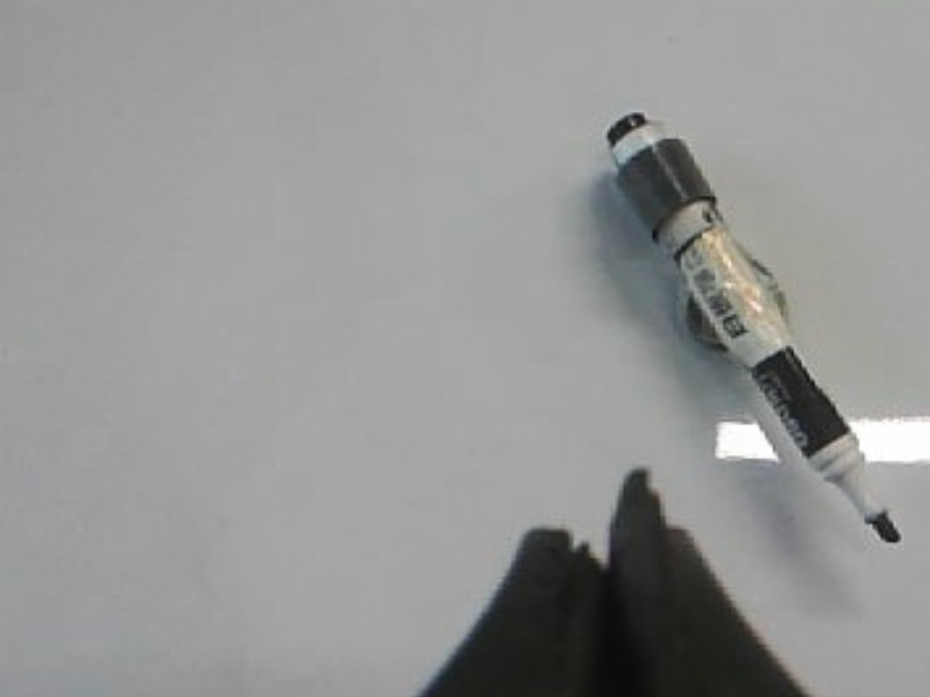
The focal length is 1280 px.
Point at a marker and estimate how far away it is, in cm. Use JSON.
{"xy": [658, 176], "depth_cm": 35.5}
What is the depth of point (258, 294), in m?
0.37
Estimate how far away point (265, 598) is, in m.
0.36
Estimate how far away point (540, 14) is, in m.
0.39
